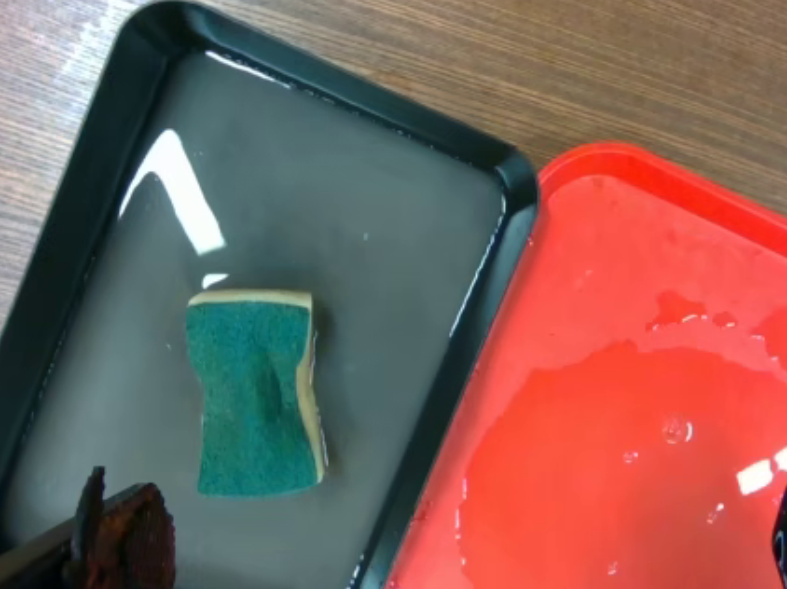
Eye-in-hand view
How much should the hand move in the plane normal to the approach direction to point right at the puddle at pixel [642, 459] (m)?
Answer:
Move the gripper 0.091 m to the right and 0.149 m down.
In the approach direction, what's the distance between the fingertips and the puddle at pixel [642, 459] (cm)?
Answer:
18.6 cm from the fingertips.
